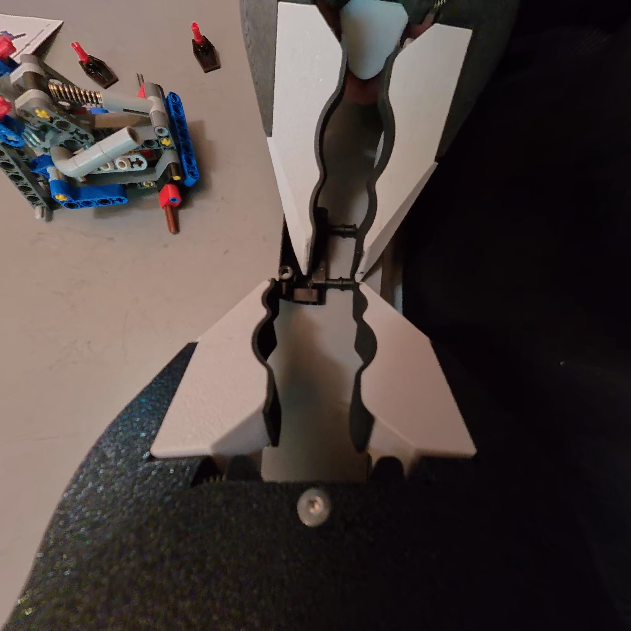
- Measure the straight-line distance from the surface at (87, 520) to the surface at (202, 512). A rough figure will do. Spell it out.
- two centimetres
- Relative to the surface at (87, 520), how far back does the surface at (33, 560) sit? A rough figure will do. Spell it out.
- seven centimetres
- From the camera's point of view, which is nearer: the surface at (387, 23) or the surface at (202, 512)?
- the surface at (202, 512)
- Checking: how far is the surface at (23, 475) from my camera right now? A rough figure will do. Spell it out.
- thirteen centimetres
